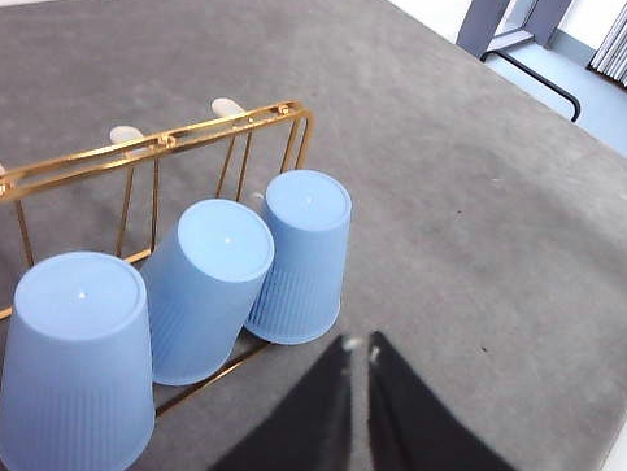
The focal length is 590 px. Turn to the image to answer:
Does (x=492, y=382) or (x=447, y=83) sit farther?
(x=447, y=83)

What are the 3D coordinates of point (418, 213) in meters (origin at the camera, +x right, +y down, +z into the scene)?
(0.117, -0.025, 0.648)

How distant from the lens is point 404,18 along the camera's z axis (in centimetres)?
102.1

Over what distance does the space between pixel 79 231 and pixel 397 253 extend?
292 millimetres

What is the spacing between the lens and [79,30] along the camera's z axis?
719 mm

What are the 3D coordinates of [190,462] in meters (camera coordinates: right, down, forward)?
(-0.079, 0.147, 0.398)

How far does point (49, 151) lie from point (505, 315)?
1.508 feet

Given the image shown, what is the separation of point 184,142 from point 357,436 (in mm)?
248

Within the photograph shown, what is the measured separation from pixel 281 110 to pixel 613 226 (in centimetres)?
53.0

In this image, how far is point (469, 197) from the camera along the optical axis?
69.4 cm

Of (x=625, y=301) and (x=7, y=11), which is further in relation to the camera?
(x=7, y=11)

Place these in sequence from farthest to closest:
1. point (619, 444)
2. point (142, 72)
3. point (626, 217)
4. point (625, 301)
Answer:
point (626, 217) → point (142, 72) → point (625, 301) → point (619, 444)

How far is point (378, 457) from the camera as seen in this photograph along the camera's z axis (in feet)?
0.355

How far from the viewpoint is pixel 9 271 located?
469 mm

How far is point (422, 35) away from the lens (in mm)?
991

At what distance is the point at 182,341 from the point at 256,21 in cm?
63.6

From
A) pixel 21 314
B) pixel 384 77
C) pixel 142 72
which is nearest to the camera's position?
pixel 21 314

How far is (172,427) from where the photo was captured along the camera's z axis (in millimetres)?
412

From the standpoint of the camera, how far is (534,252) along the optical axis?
0.652 metres

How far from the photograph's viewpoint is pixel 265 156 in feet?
2.131

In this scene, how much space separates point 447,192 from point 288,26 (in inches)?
14.97

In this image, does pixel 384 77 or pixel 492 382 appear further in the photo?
pixel 384 77

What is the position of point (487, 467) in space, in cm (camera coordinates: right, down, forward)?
(2.2, 2.9, 7.5)
